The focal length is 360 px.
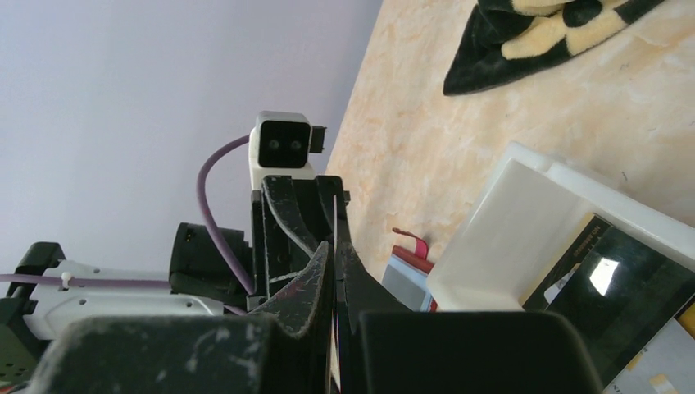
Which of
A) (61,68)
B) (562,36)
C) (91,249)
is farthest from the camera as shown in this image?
(91,249)

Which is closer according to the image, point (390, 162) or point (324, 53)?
point (390, 162)

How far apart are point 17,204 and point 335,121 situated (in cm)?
61.6

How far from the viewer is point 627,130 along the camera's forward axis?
0.239 meters

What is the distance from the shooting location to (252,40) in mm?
691

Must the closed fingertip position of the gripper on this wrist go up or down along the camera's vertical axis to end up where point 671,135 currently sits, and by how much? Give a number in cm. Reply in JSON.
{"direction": "up", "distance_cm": 6.0}

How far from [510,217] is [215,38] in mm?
646

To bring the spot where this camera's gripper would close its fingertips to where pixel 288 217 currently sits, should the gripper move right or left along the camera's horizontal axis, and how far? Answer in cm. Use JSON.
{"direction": "left", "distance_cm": 3.5}

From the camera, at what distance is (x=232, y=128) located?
720mm

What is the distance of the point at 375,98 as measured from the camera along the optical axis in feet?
2.075

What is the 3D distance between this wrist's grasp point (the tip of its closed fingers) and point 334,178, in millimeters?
136

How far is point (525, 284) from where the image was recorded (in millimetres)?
277

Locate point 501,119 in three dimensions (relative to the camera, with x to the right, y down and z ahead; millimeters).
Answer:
(151, -78, 346)

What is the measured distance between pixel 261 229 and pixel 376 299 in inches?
7.53

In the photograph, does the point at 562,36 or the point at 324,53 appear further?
the point at 324,53

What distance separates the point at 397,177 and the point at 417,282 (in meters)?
0.164

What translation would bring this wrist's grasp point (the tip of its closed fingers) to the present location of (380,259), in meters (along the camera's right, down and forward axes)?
(0.048, 0.061, 0.331)

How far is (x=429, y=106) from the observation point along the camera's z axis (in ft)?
1.545

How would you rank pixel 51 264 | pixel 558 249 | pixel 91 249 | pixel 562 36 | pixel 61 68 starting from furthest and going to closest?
pixel 91 249
pixel 61 68
pixel 51 264
pixel 562 36
pixel 558 249

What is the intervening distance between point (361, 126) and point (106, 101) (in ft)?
1.533

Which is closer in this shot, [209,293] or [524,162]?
[524,162]

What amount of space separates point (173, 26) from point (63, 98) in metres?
0.230

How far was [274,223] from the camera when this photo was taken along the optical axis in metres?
0.255

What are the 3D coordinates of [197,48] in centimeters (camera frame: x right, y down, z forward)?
(-28.3, -28.4, 66.5)

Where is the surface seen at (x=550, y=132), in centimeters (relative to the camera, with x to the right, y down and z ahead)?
(16.9, -5.6, 29.4)

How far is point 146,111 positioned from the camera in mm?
663

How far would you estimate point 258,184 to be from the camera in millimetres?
295
